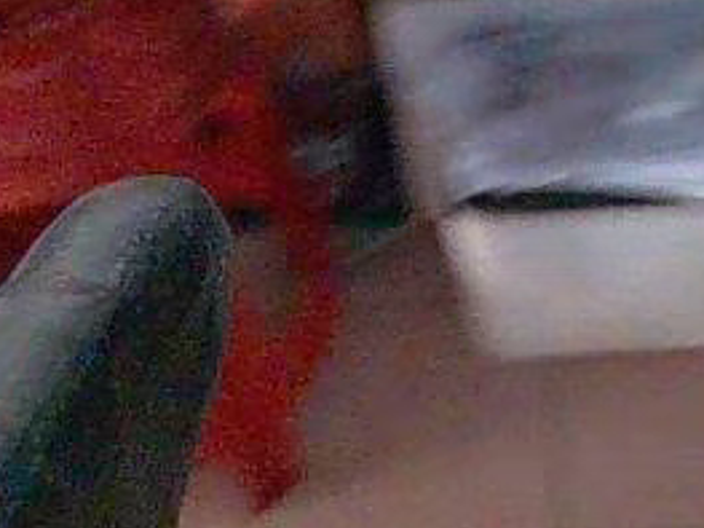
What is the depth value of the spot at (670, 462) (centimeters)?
It's about 95.2 centimeters away.
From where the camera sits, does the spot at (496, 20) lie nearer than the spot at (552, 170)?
No.
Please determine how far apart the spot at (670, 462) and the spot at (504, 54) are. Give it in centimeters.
40.0 centimeters
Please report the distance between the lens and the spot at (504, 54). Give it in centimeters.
98.3 centimeters.
